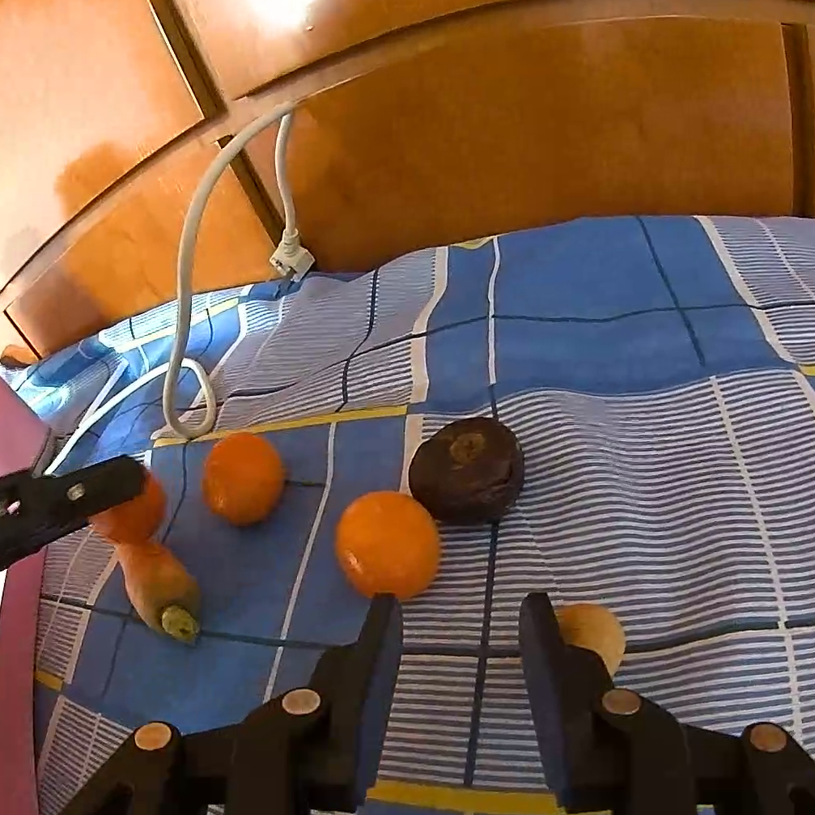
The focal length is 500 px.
open gripper how much for the dark fruit located at [468, 473]? (in inches)
Approximately 1.6 in.
What is the true 3D distance from the dark fruit located at [468, 473] to the small orange fruit located at [387, 536]? (in inches)
Approximately 1.4 in.
